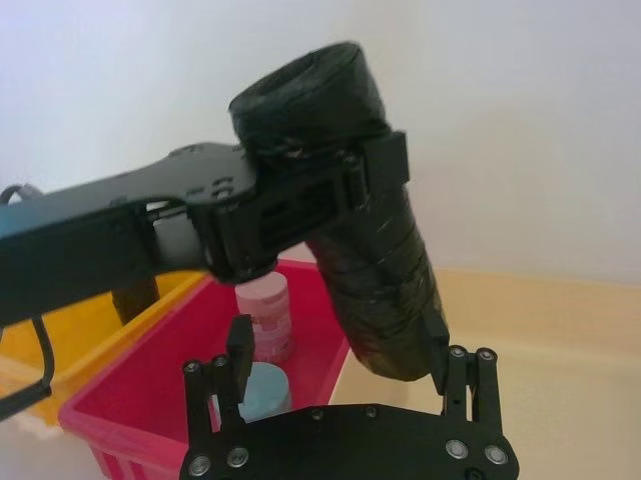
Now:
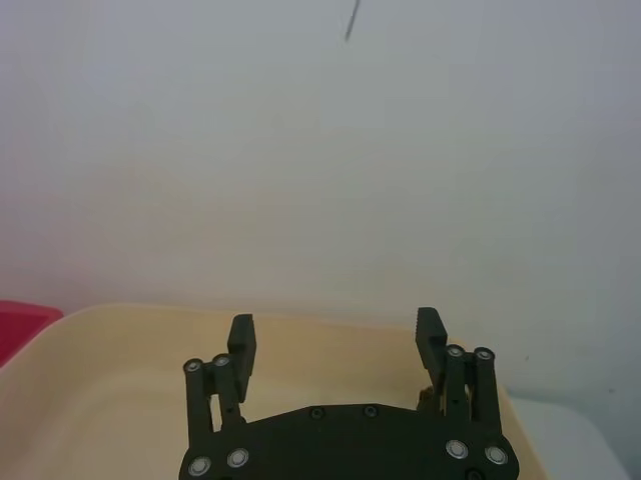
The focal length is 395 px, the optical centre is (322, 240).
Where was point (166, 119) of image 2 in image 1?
[460, 114]
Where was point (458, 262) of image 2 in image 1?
out of view
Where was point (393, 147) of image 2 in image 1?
out of view
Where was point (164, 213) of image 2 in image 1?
[446, 198]
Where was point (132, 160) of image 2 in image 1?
[424, 153]
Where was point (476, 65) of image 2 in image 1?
out of view
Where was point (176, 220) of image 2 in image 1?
[456, 204]
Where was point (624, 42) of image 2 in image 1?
out of view
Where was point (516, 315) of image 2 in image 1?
out of view
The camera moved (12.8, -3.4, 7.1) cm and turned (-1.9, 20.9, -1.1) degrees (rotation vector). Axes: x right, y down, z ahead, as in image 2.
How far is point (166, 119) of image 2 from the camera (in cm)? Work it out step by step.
Match in image 1: (460, 114)
Lens distortion: small
Without the rotation = (460, 114) rotated by (1.9, -20.9, 1.1) degrees = (314, 108)
Disparity in x = 314 - 166 = 148 px
Pixels from centre = 314 - 322 = -8 px
Depth = (focal length * move right - pixels from centre * move ahead) / disparity = (395 * 12.8 - (-8) * 7.1) / 148 = (5056 - (-56.8)) / 148 = 5112.8 / 148 = 34.5 cm
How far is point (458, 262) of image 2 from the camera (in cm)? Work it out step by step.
Match in image 1: out of view, so can't triangulate
Depth: about 38.2 cm
